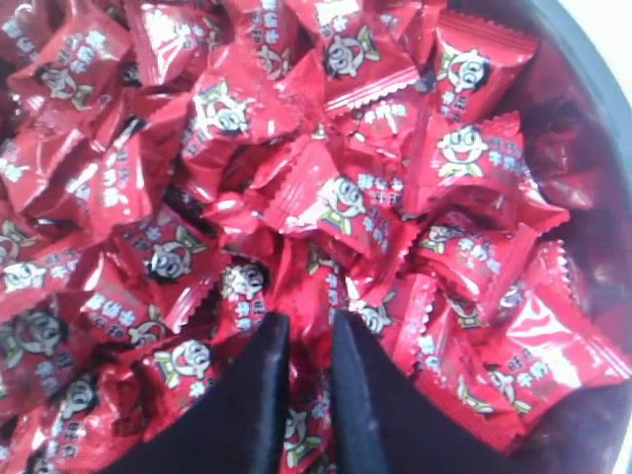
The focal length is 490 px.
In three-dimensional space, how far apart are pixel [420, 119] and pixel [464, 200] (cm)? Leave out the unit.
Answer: 2.6
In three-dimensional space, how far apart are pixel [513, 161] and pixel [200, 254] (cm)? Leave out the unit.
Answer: 9.0
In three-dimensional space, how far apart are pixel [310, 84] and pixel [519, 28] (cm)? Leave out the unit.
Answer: 6.4
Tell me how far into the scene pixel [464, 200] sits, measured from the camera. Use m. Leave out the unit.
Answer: 0.136
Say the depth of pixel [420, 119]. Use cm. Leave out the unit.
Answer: 13.6
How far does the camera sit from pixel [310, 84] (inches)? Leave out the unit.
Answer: 6.1
